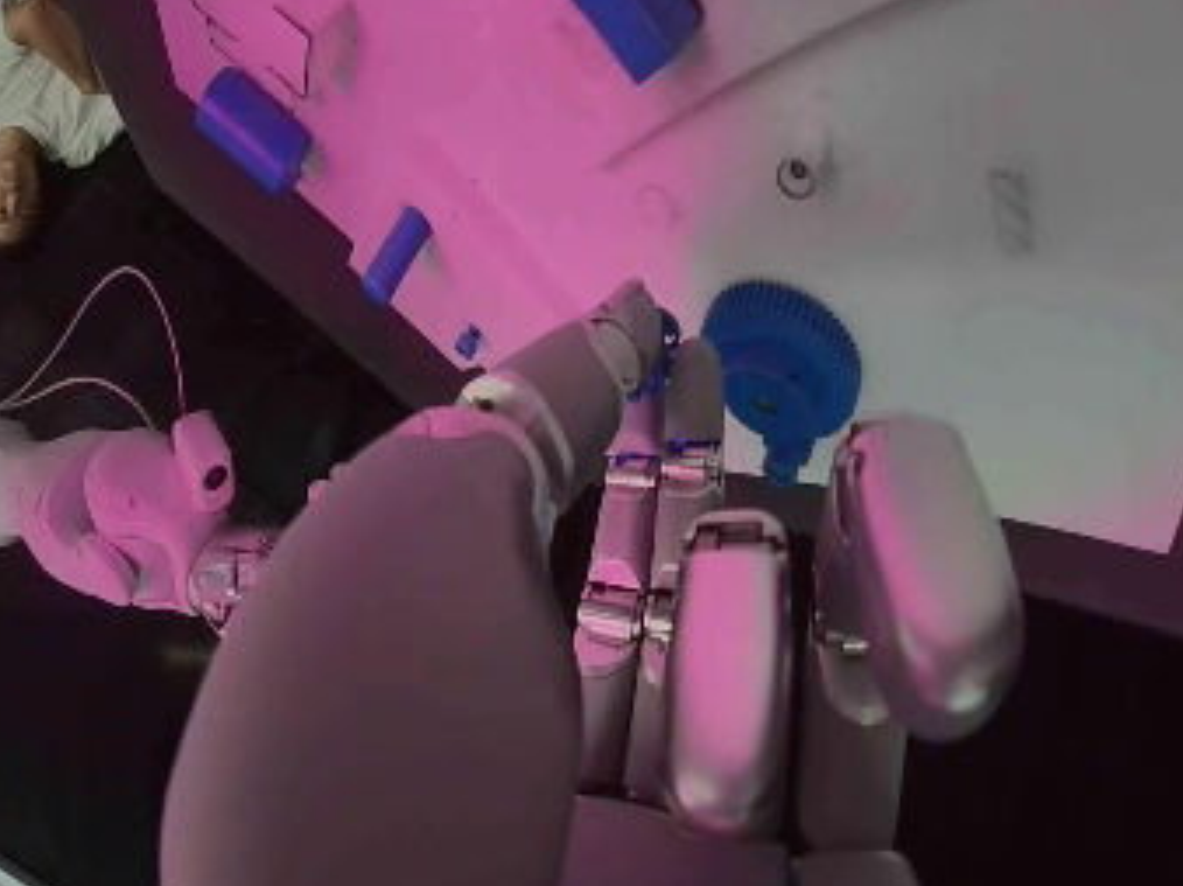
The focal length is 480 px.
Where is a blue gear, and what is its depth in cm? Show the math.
Location: (789, 365)
Edge pixels: (744, 284), (824, 436)
Size in pixels = √((824 − 744)² + (436 − 284)²) = 172 px
Physical size ≈ 4.8 cm
Distance from the camera = focal length × physical size / size in pixels = 480 × 4.8 / 172 = 13.4 cm
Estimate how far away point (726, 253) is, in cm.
13.4
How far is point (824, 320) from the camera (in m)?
0.122
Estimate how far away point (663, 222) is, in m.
0.140
